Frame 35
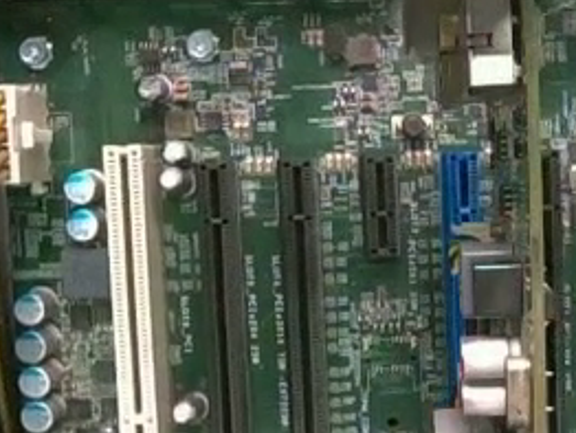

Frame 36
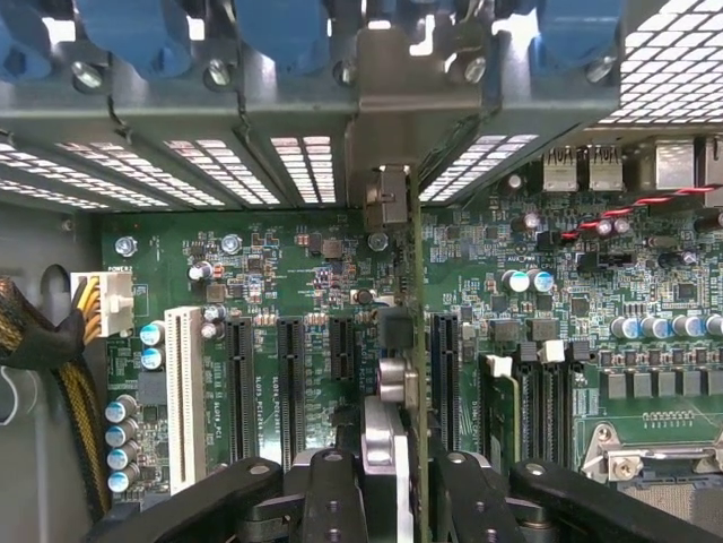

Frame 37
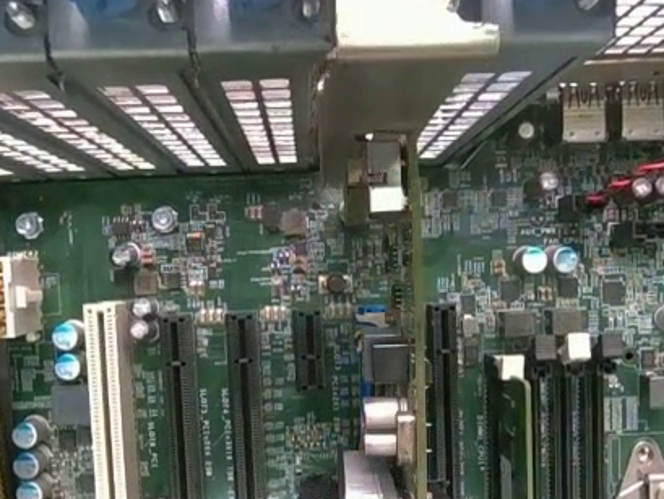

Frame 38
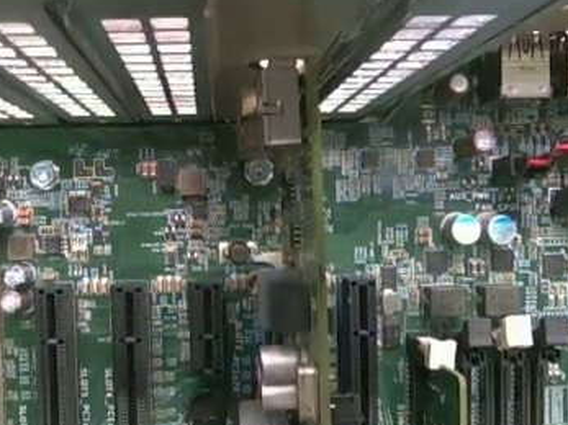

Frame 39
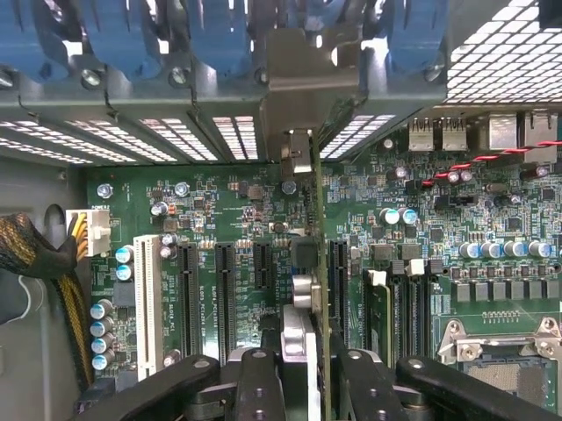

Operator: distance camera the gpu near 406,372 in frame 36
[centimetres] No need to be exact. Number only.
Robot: 12
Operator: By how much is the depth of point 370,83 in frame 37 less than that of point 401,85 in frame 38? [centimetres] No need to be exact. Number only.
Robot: 3
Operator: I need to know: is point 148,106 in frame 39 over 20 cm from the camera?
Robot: no
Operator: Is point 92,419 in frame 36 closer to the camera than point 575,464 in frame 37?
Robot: yes
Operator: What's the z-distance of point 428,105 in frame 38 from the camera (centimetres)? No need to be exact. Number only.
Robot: 18
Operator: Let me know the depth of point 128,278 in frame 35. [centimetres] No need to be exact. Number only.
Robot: 22
